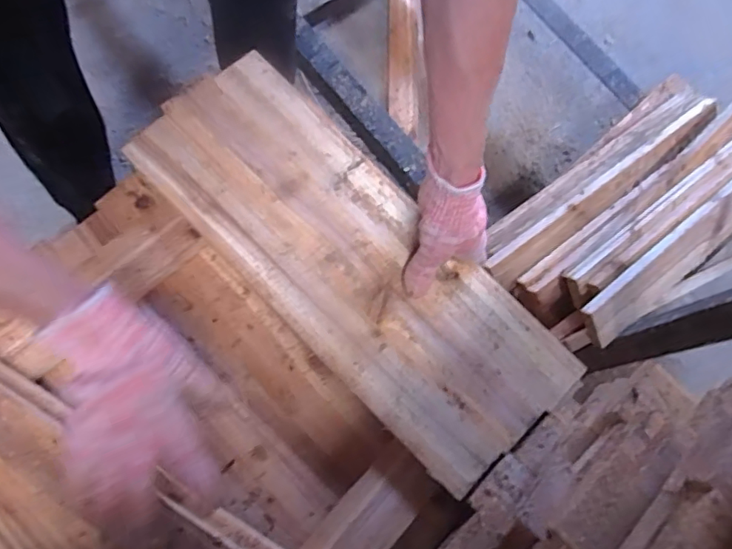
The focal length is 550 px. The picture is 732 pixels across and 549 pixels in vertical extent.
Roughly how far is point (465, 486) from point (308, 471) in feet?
0.499

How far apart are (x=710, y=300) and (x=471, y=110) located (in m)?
0.363

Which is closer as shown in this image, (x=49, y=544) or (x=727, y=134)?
(x=49, y=544)

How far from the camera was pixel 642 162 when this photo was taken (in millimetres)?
882

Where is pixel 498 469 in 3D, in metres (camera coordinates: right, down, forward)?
(0.127, 0.187, 0.525)

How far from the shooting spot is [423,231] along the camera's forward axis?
51.7 centimetres

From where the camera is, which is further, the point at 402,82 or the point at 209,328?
the point at 402,82

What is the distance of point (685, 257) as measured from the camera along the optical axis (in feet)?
2.647

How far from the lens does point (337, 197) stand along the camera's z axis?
1.906ft

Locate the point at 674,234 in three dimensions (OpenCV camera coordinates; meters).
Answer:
(0.437, -0.056, 0.778)

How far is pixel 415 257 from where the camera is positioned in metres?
0.548

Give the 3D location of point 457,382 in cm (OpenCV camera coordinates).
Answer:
(9.1, 10.6, 54.0)

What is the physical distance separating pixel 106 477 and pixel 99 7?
3.274ft

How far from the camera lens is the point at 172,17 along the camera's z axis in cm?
117.0

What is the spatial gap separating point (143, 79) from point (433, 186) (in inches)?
33.45

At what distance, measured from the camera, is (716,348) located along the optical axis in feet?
3.843

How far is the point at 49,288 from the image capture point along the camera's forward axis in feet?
1.248

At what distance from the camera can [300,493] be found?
0.531 metres

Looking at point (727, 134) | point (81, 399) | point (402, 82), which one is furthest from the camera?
point (402, 82)

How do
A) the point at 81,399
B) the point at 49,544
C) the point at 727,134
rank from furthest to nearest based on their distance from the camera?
the point at 727,134
the point at 49,544
the point at 81,399

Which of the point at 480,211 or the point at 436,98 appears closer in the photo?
the point at 436,98

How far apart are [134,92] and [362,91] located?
1.556 ft

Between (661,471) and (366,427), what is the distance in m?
0.264
